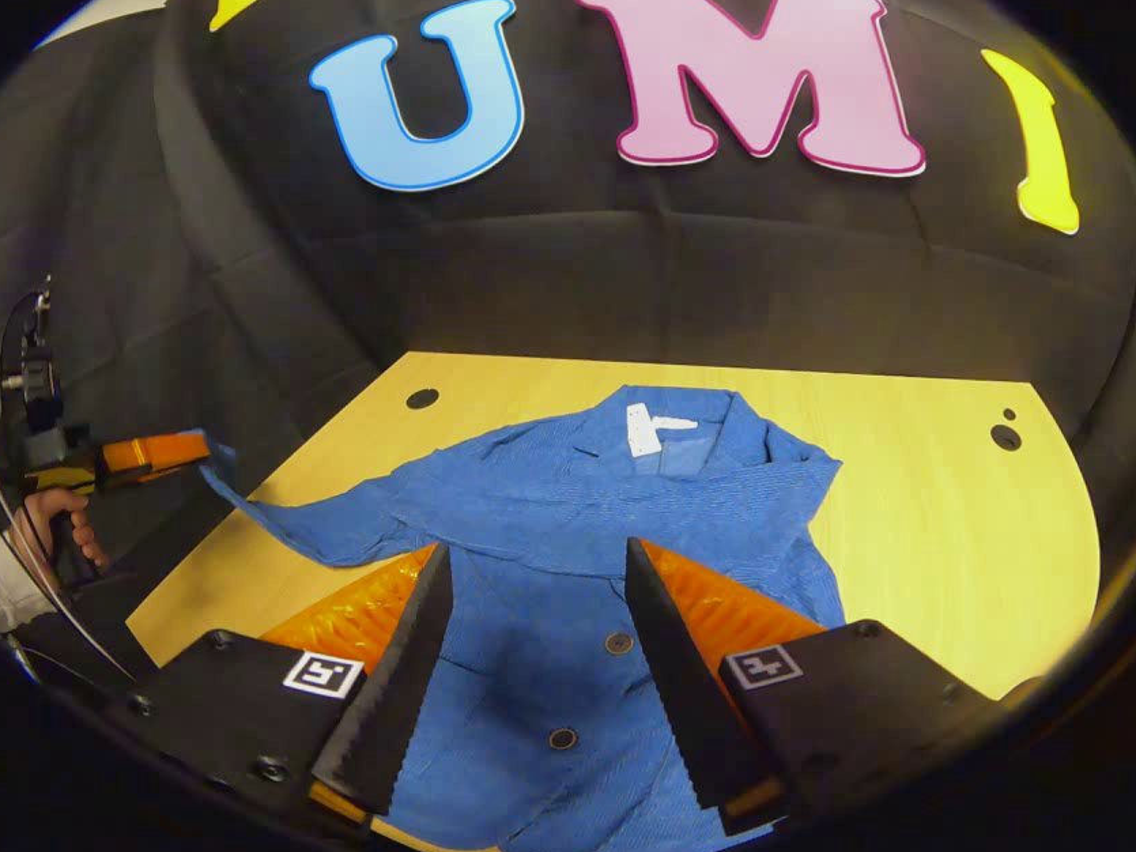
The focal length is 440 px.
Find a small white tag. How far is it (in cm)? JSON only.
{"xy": [641, 425], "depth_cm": 51.5}
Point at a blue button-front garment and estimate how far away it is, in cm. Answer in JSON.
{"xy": [538, 496], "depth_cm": 44.9}
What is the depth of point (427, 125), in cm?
47.7
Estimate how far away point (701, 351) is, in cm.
59.5
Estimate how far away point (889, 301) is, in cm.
41.2
